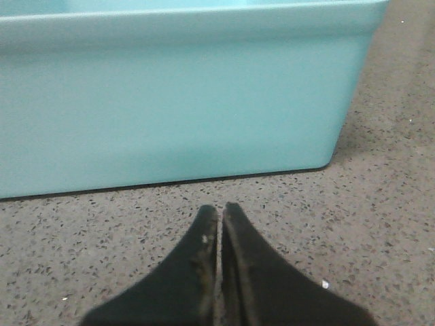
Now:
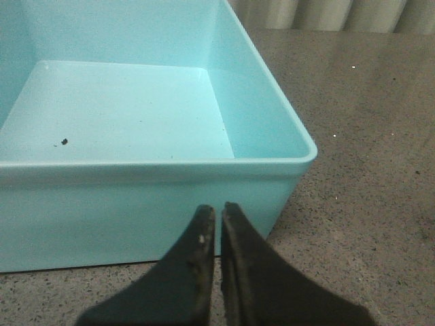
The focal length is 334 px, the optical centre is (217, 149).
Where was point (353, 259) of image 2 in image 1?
out of view
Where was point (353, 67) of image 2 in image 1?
[404, 21]
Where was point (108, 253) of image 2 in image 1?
[155, 161]
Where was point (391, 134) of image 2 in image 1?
out of view
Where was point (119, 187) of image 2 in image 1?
[159, 50]
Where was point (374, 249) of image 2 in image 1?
out of view
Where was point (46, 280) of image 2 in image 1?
[92, 199]
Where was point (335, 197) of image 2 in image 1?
[410, 119]
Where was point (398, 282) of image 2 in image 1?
out of view
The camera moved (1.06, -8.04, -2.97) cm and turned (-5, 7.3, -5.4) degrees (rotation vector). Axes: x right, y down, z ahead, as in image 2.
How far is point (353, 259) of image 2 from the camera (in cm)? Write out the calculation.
In image 1: out of view, so can't triangulate
Depth ≈ 26.4 cm
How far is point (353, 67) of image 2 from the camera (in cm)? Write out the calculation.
In image 1: (404, 21)
Lens distortion: small
With the camera's turn undone = (404, 21) rotated by (5, -7.3, 5.4) degrees = (369, 12)
Disparity in y = 12 − 67 = -55 px
Pixels from centre = 12 − 149 = -137 px
Depth = (focal length × move down − pixels from centre × move ahead) ÷ disparity = (334 × (-8.04) − (-137) × (-2.97)) ÷ (-55) = (-2685.36 − 406.89) ÷ (-55) = -3092.25 ÷ (-55) = 56.2 cm
